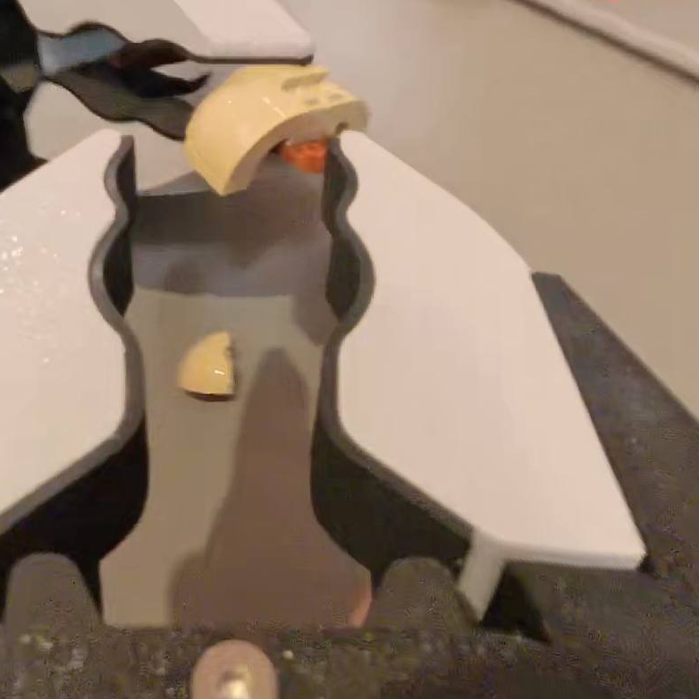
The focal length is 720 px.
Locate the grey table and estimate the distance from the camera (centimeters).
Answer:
[675, 309], 18.6 centimeters

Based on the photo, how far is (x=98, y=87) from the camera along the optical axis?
182 millimetres

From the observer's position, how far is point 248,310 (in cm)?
23.6

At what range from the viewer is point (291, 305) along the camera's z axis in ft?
0.755

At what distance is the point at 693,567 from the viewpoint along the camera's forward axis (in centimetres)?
7.3

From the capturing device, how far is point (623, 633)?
0.223 ft
